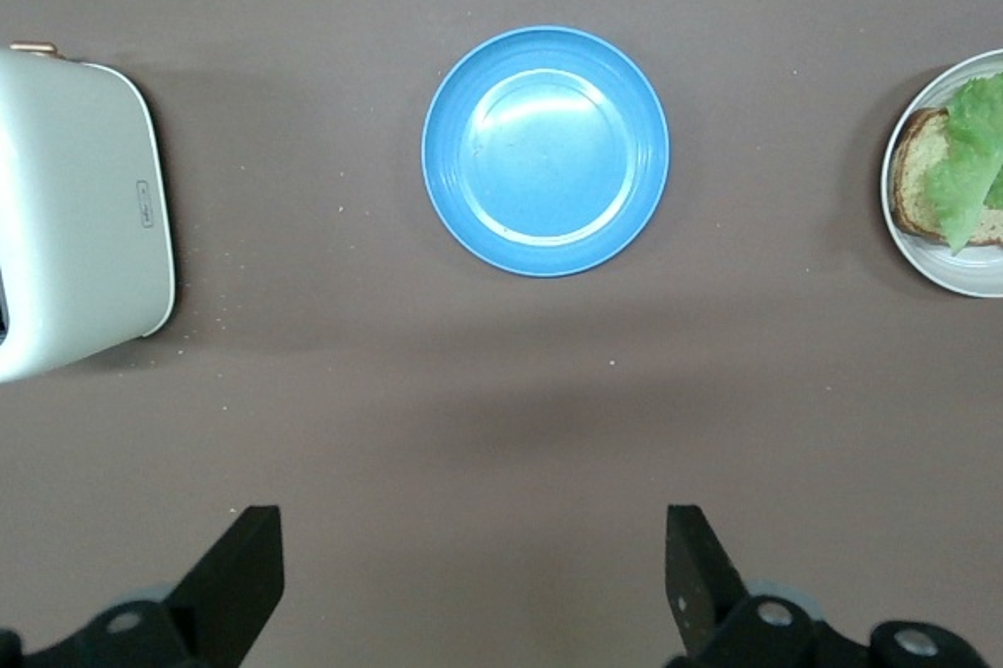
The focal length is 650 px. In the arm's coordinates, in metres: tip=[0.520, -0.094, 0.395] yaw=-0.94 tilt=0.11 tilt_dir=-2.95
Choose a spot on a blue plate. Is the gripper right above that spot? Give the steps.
Blue plate: at (543, 135)
Spot straight below the gripper: (527, 259)
Gap right in the image ~ 0.016 m
Gap up in the image ~ 0.101 m
Image right, in the arm's axes = (cos(yaw), sin(yaw)) = (cos(-0.94), sin(-0.94)) = (0.590, -0.808)
Image up, in the arm's axes = (-sin(yaw), cos(yaw)) = (0.808, 0.590)
Move = gap right * image right + gap up * image up = 0.016 * (0.590, -0.808) + 0.101 * (0.808, 0.590) = (0.091, 0.047) m
Target = tip + move = (0.520, -0.094) + (0.091, 0.047) = (0.611, -0.047) m
Length of the move = sqrt(0.091**2 + 0.047**2) = 0.102 m
Lined up (within 0.02 m)? 0.102 >= 0.02, so no
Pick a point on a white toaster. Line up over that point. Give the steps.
White toaster: at (73, 247)
Spot straight below the gripper: (527, 259)
Gap right in the image ~ -0.305 m
Gap up in the image ~ 0.033 m
Image right, in the arm's axes = (cos(yaw), sin(yaw)) = (cos(-0.94), sin(-0.94)) = (0.590, -0.808)
Image up, in the arm's axes = (-sin(yaw), cos(yaw)) = (0.808, 0.590)
Move = gap right * image right + gap up * image up = -0.305 * (0.590, -0.808) + 0.033 * (0.808, 0.590) = (-0.153, 0.266) m
Target = tip + move = (0.520, -0.094) + (-0.153, 0.266) = (0.367, 0.172) m
Length of the move = sqrt((-0.153)**2 + 0.266**2) = 0.307 m
Lined up before moving (within 0.02 m)? 0.307 >= 0.02, so no
